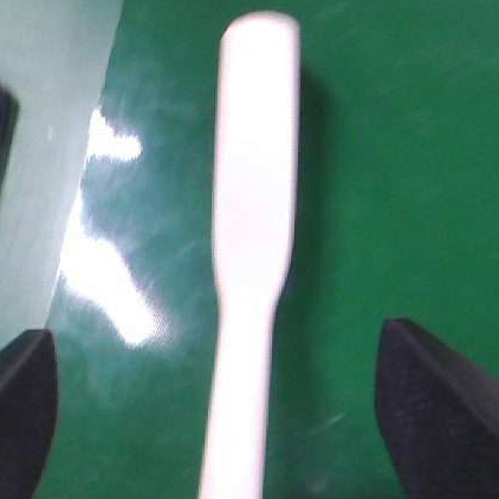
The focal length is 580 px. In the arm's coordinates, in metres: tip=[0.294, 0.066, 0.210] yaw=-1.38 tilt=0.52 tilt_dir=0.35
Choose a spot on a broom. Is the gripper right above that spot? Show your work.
Broom: at (253, 168)
Spot straight below the gripper: (236, 333)
Error right in the picture ≈ 0.007 m
Error up in the picture ≈ 0.077 m
Picture right, in the arm's axes = (cos(yaw), sin(yaw)) = (cos(-1.38), sin(-1.38)) = (0.190, -0.982)
Picture up, in the arm's axes = (-sin(yaw), cos(yaw)) = (0.982, 0.190)
Move = error right · picture right + error up · picture up = 0.007 · (0.190, -0.982) + 0.077 · (0.982, 0.190) = (0.077, 0.008) m
New position = tip + move = (0.294, 0.066) + (0.077, 0.008) = (0.371, 0.074) m
Length of the move = √(0.077² + 0.008²) = 0.077 m
Lined up (within 0.02 m)? 0.077 ≥ 0.02, so no
